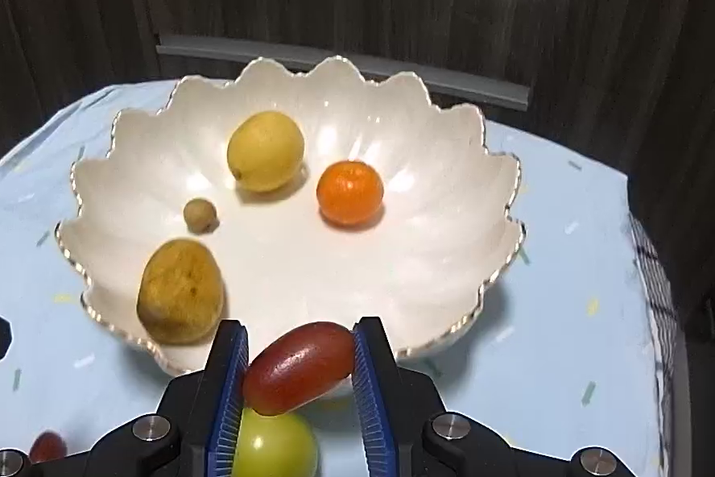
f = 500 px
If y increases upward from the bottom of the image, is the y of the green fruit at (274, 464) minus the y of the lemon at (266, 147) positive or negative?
negative
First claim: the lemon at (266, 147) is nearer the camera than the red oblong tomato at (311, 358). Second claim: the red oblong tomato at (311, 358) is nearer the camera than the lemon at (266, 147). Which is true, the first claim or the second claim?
the second claim
